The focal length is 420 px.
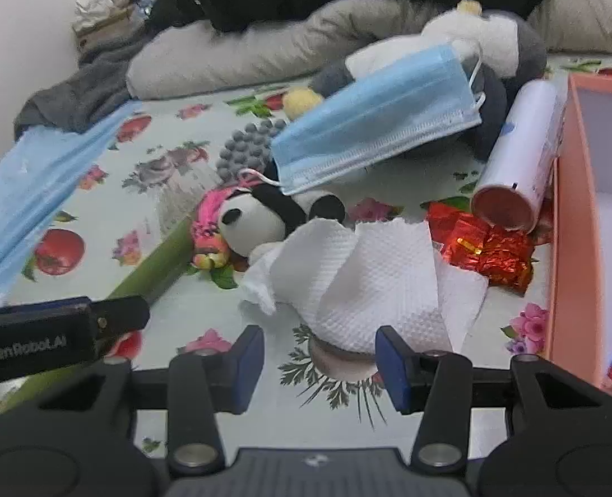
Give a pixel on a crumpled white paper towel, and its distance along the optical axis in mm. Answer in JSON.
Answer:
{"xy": [380, 275], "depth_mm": 287}

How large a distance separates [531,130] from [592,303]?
23.5 cm

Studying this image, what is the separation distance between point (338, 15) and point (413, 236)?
40.8cm

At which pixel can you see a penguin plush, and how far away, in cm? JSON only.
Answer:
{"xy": [486, 40], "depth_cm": 37.6}

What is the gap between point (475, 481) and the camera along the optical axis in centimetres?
5.5

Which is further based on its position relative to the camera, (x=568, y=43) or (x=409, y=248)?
(x=568, y=43)

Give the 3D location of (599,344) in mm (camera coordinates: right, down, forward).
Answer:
(111, 38, 127)

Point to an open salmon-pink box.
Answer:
(573, 247)

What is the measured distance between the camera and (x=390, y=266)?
288 millimetres

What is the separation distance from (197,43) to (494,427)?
0.74m

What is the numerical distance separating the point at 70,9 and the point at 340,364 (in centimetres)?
195.7

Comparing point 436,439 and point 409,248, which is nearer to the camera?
point 436,439

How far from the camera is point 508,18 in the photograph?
392 mm

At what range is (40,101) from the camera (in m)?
0.79

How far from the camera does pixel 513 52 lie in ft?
1.23

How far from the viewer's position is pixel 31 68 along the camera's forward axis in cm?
130.2

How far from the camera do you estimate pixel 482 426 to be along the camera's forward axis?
0.754ft

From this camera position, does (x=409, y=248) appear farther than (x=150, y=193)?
No

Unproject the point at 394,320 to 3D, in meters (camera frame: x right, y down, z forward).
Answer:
(0.058, 0.047, 0.267)

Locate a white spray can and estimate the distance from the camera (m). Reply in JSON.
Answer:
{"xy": [523, 152], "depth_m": 0.309}

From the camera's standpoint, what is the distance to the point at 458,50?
0.37 metres
